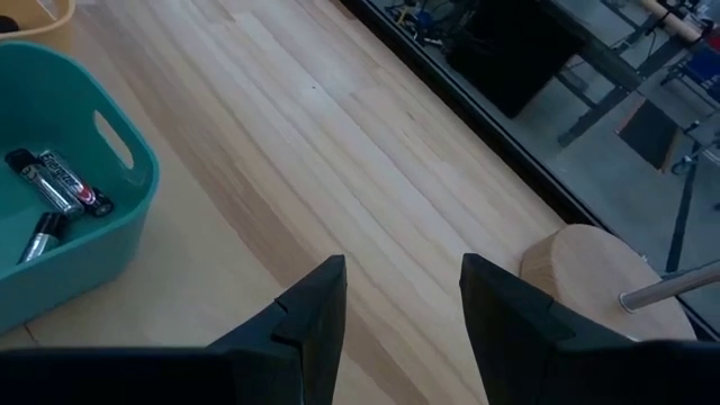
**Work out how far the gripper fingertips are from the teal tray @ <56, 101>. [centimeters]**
18.0

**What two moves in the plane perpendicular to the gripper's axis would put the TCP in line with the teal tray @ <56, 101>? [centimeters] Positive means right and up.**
(-15.5, 4.1)

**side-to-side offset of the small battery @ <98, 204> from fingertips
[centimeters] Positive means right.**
-14.3

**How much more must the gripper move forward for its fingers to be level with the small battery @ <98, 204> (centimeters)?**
7.6

